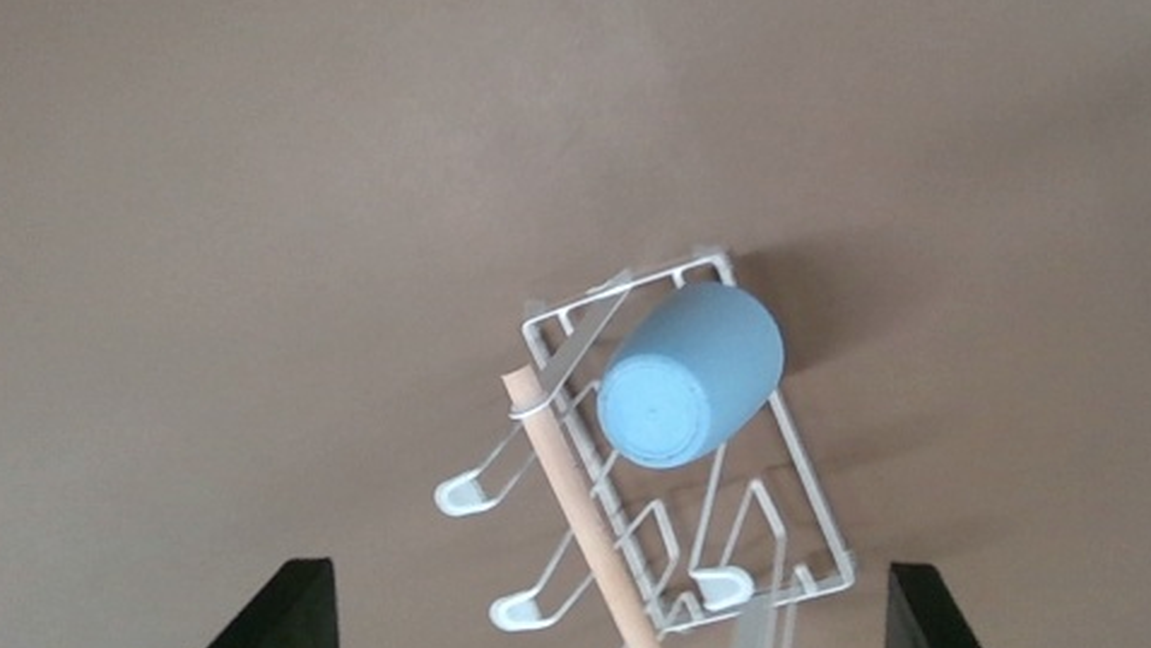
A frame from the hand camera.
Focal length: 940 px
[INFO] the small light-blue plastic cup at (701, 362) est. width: 2.6 in
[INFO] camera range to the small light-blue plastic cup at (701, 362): 16.1 in
